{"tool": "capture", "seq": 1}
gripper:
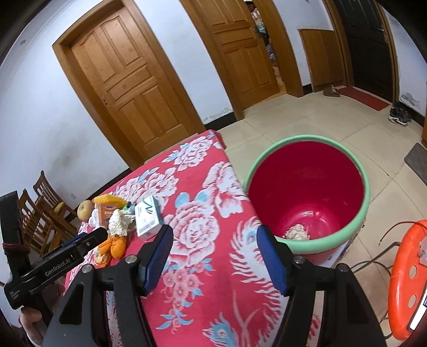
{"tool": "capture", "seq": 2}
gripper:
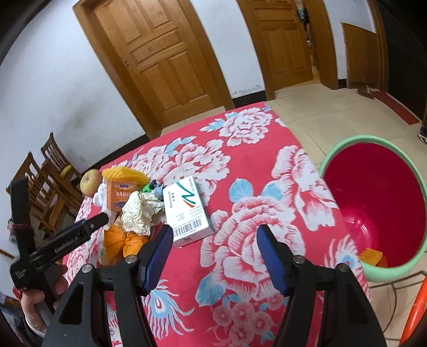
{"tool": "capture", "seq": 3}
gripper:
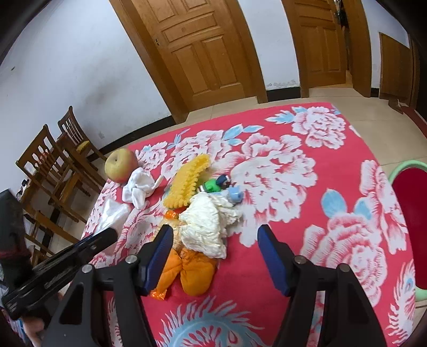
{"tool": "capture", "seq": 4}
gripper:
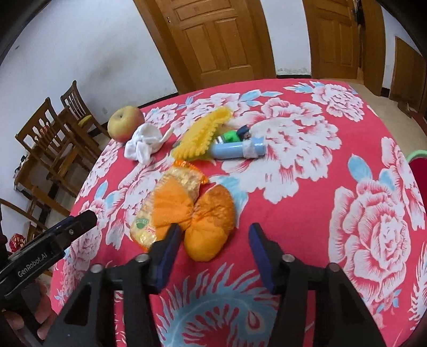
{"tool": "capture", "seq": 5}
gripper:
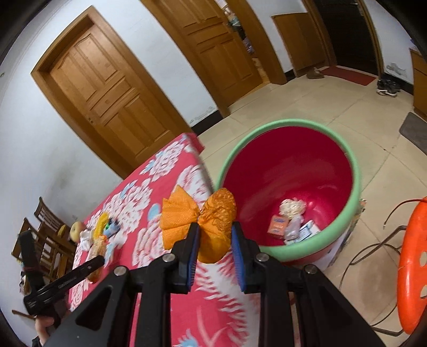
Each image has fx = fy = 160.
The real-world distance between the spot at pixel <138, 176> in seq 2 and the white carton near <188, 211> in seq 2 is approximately 12 cm.
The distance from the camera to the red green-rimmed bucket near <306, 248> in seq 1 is 17 cm.
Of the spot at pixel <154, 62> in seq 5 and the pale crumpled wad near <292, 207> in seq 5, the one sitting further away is the spot at pixel <154, 62> in seq 5.
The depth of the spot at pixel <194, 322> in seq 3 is 12 cm.
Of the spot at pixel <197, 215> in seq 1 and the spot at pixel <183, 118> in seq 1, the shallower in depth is the spot at pixel <197, 215> in seq 1.
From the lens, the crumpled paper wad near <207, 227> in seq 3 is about 13 cm away.
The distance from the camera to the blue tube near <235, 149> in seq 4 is 16 cm.
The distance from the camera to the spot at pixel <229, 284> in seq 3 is 14 cm.
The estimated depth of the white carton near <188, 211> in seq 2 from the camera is 19 cm.
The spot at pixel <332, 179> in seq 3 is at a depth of 17 cm.
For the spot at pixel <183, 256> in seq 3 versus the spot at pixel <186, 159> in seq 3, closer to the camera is the spot at pixel <183, 256> in seq 3.
